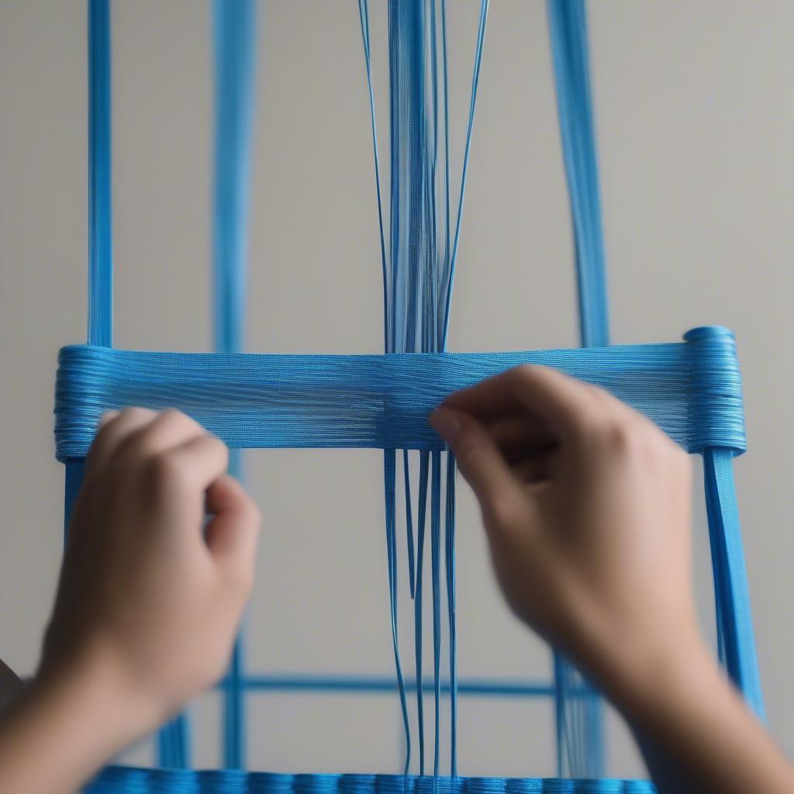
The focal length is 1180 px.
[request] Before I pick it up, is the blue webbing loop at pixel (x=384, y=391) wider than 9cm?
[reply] no
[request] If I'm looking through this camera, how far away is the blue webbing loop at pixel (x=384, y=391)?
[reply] About 48.5cm from the camera.
